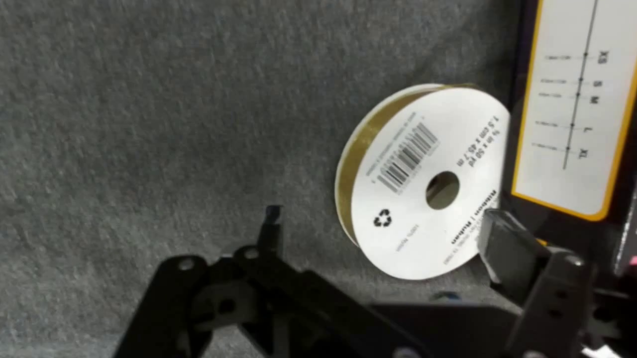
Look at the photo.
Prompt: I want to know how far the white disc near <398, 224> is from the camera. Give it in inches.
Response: 7.0

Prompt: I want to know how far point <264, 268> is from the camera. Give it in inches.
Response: 4.2

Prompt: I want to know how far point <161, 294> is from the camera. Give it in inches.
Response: 3.7

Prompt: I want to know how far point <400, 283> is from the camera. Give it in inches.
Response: 8.5

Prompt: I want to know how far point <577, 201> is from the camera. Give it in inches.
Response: 6.2

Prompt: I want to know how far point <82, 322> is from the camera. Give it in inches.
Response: 6.7

